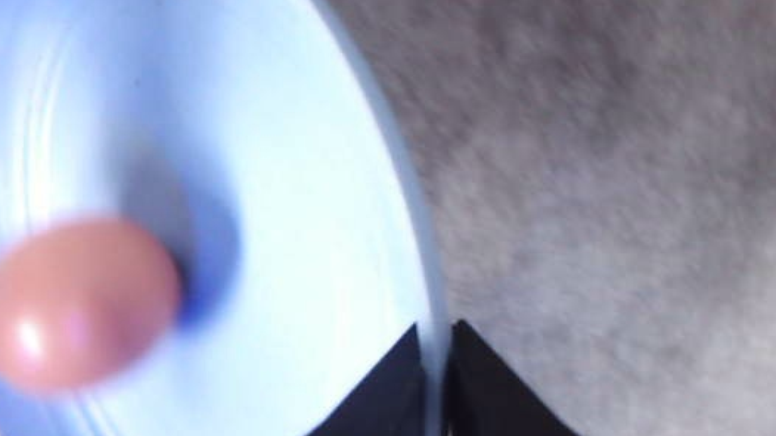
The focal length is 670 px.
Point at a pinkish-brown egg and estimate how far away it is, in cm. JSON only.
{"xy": [81, 296], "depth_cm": 16.9}
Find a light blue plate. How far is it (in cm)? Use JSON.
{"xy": [154, 71], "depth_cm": 17.6}
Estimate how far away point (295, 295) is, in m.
0.162
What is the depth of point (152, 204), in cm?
19.2
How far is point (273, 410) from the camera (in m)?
0.170
